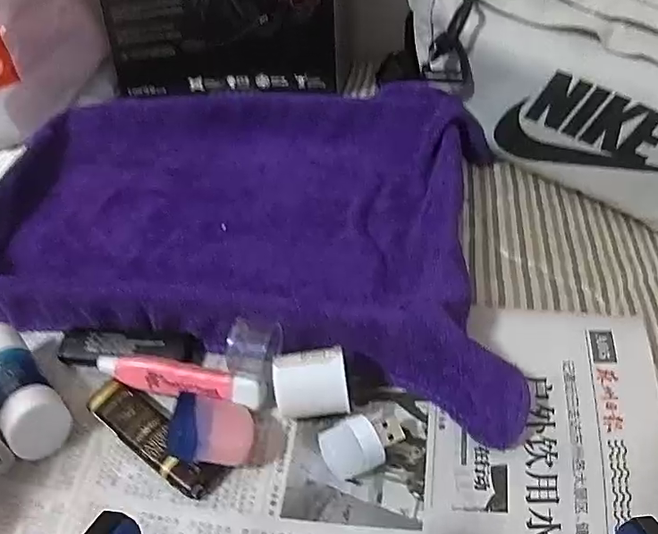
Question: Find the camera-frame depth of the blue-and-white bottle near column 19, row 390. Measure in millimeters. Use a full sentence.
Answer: From the viewpoint of this photo, the blue-and-white bottle near column 19, row 390 is 228 mm away.

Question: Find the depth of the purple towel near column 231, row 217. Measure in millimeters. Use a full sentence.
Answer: From the viewpoint of this photo, the purple towel near column 231, row 217 is 349 mm away.

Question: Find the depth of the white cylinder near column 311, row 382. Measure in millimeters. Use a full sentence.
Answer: From the viewpoint of this photo, the white cylinder near column 311, row 382 is 232 mm away.

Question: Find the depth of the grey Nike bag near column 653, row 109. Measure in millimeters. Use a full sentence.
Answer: From the viewpoint of this photo, the grey Nike bag near column 653, row 109 is 276 mm away.

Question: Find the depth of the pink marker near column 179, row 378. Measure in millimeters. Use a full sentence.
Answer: From the viewpoint of this photo, the pink marker near column 179, row 378 is 250 mm away.

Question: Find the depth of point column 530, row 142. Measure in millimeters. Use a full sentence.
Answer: From the viewpoint of this photo, point column 530, row 142 is 347 mm away.

